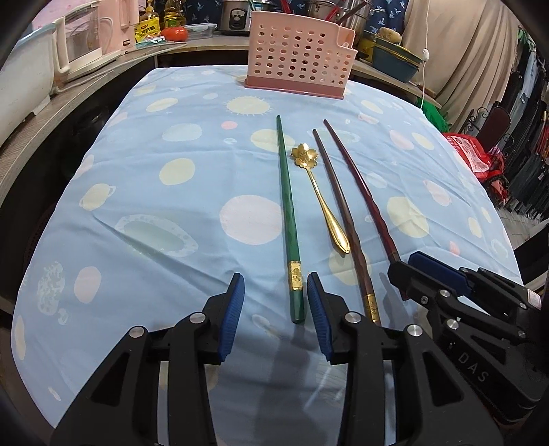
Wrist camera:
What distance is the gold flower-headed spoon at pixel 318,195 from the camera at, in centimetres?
17.8 cm
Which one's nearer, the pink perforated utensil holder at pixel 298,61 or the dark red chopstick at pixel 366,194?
the dark red chopstick
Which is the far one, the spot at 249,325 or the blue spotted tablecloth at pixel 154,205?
the blue spotted tablecloth at pixel 154,205
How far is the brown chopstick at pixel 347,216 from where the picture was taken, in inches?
6.5 in
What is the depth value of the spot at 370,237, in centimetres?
16.0 cm
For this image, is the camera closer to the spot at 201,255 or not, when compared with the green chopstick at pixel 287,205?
yes
